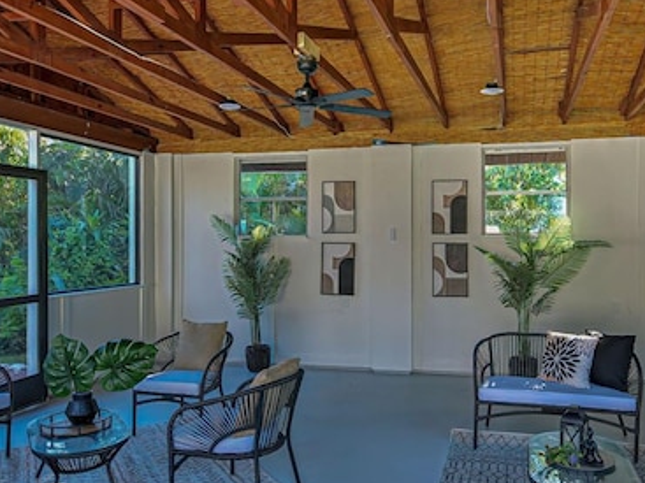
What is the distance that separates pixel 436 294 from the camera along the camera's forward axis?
22.2ft

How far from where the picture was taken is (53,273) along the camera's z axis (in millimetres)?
6205

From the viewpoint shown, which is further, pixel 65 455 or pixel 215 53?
pixel 215 53

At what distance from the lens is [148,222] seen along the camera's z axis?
7.62m

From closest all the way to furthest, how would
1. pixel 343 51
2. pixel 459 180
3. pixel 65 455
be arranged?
pixel 65 455 → pixel 343 51 → pixel 459 180

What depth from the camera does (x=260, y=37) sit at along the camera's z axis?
423 cm

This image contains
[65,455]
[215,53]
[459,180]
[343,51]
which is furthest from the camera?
[459,180]

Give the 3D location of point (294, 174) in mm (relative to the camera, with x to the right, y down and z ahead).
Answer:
(-363, -922, 7477)

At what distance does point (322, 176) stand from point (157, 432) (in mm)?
3786

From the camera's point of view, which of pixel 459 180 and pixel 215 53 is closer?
pixel 215 53

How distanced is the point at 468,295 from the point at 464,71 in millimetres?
2727

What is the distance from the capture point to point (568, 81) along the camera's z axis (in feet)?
17.9

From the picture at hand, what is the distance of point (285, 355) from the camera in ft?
24.4

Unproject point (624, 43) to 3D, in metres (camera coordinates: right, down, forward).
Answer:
(2.88, -1.89, 4.84)

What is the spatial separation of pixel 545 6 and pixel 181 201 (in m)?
5.33

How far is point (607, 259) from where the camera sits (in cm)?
607

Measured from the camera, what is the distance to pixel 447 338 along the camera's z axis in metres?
6.72

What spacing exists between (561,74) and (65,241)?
5.76 metres

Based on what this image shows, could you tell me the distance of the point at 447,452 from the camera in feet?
13.5

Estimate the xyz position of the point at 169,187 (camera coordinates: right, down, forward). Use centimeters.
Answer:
(-210, -77, 778)

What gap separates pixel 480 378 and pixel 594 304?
7.82 ft

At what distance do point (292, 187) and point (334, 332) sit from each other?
2065 millimetres

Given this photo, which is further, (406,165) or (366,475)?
(406,165)
